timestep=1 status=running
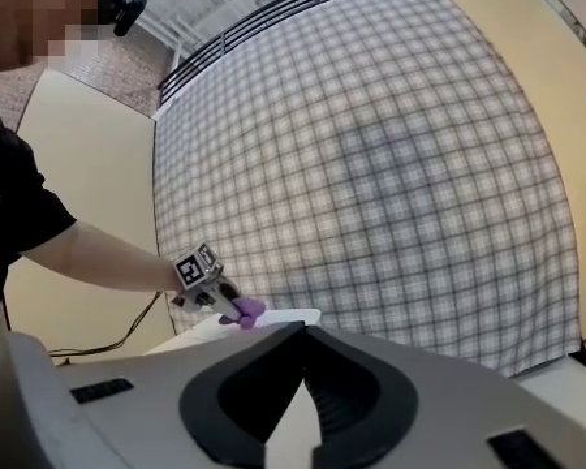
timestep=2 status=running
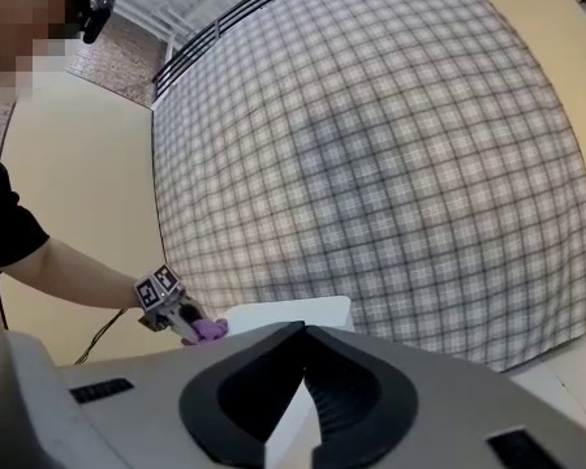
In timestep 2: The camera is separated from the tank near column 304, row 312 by 454 millimeters.
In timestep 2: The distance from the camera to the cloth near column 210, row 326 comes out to 402 millimeters.
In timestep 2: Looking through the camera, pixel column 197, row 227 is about 890 millimeters away.
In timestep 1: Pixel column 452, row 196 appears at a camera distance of 466 millimeters.
